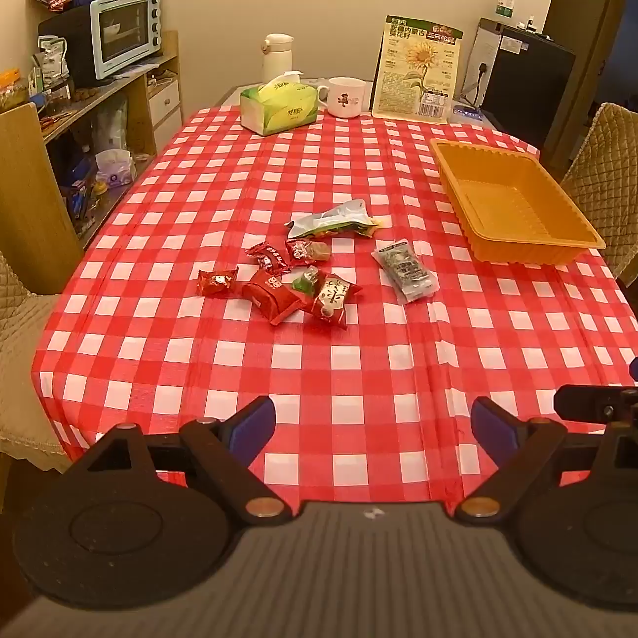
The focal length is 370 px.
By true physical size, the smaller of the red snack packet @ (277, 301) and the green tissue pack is the red snack packet.
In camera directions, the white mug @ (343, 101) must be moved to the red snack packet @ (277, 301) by 31 mm to the left, 454 mm down and 351 mm back.
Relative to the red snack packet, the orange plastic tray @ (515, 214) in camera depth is farther.
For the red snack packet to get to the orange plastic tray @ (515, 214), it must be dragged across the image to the right.
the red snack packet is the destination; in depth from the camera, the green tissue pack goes closer
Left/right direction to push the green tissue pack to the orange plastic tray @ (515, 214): right.
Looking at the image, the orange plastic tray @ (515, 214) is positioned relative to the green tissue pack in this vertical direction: down.
